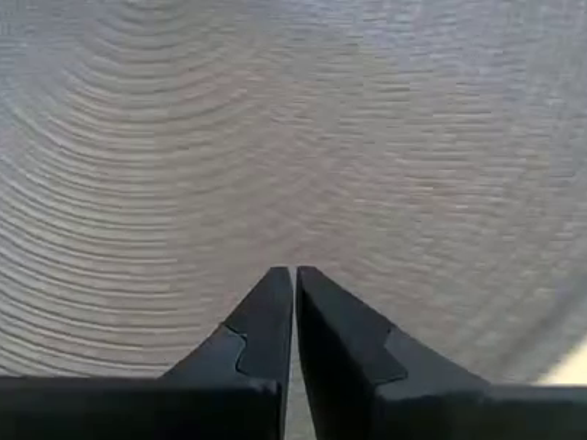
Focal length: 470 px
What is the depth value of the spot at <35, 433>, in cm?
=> Approx. 3.4 cm
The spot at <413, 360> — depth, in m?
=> Approx. 0.065 m
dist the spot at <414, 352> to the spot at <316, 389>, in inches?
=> Approx. 1.0 in
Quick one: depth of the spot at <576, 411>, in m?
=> Approx. 0.036 m
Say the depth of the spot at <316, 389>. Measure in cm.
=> Approx. 8.5 cm
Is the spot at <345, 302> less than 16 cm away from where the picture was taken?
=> Yes
